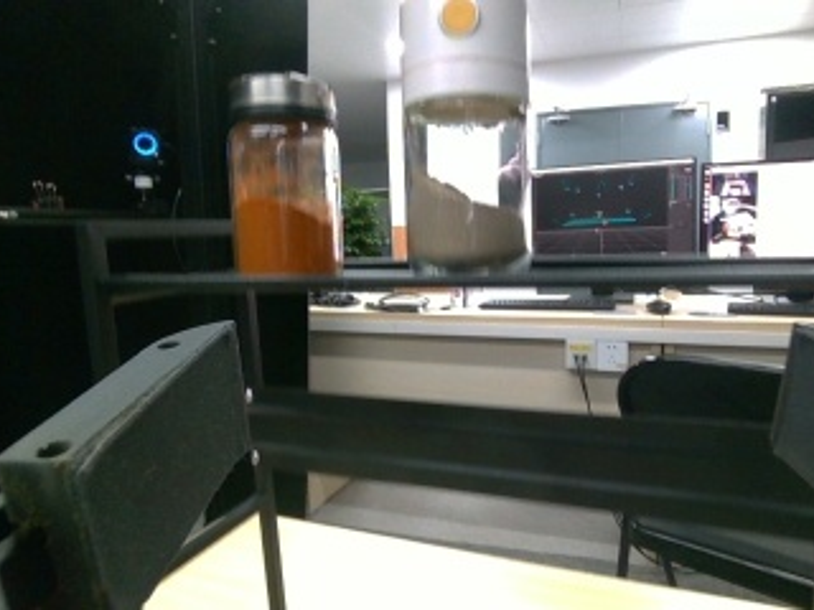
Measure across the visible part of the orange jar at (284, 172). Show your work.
True span ≈ 6.1 cm
Edge pixels: (230, 172), (339, 172)
Apparent span = 339 - 230 = 109 px
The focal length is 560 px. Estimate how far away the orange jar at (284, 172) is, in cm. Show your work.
Depth = focal length * true span / apparent span = 560 * 6.1 / 109 = 31.3 cm
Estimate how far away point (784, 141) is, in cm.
289.1
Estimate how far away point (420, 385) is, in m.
1.77
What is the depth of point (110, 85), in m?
1.43
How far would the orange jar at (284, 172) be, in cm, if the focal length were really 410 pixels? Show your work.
Depth = focal length * true span / apparent span = 410 * 6.1 / 109 = 22.9 cm
